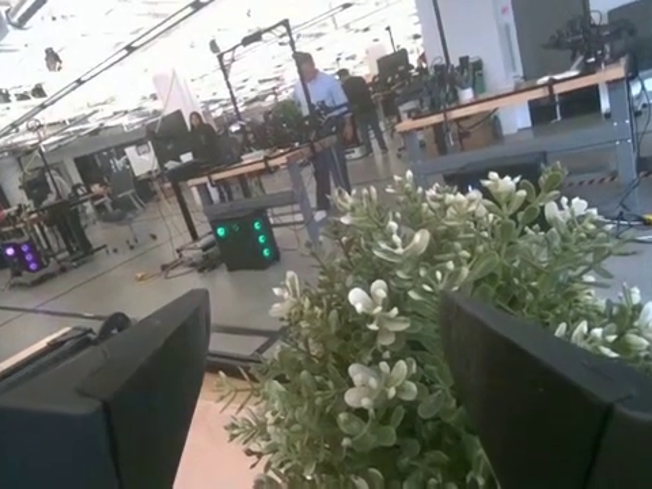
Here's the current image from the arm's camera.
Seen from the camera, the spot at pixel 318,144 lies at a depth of 371 cm.
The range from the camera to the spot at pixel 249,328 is 270 cm.
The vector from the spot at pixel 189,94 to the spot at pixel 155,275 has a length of 180 cm.
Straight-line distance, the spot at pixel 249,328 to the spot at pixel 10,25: 399 cm.
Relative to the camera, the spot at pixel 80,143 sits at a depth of 434 cm.
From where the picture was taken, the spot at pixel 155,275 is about 385 cm away.
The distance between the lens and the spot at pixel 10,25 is 405 cm.
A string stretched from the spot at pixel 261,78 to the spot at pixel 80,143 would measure 207 cm.
